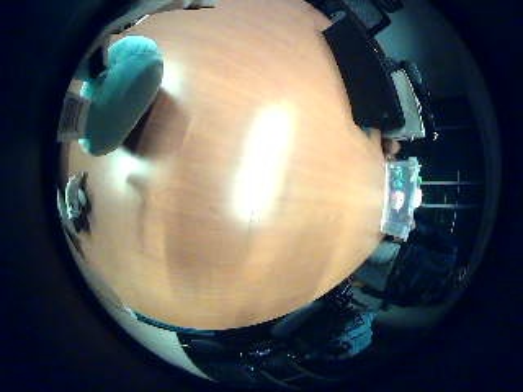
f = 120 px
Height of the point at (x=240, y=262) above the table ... 0.0 cm.
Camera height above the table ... 15.3 cm.
